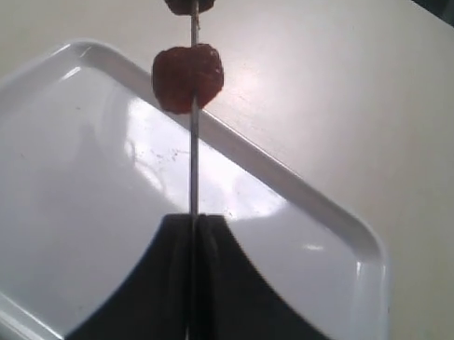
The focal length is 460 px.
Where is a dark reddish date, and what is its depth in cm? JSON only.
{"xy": [185, 71], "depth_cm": 13.1}
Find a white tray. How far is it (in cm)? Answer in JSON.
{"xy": [37, 188], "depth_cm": 23.6}
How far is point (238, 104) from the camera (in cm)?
36.8
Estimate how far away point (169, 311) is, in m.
0.073
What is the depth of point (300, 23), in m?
0.538
